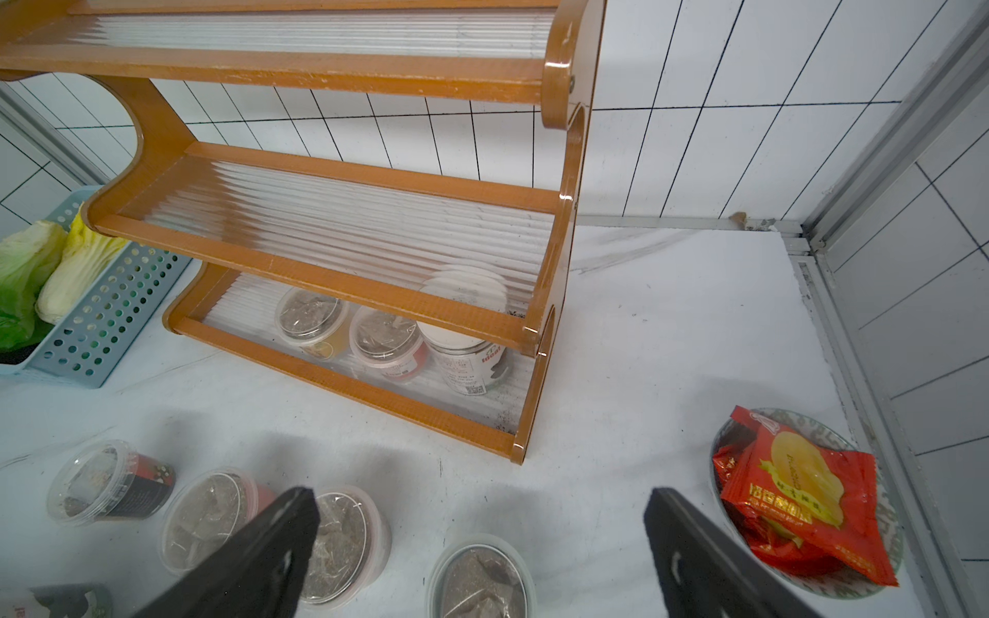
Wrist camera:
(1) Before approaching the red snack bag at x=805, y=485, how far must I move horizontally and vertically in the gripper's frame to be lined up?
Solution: right 9.1 inches, then down 5.1 inches
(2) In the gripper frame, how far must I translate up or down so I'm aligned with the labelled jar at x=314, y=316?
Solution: down 3.3 inches
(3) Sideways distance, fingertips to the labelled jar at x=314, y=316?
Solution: left 7.1 inches
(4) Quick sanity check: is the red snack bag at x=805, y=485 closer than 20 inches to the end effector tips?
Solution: yes
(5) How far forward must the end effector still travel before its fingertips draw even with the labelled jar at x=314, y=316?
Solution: 10.4 inches
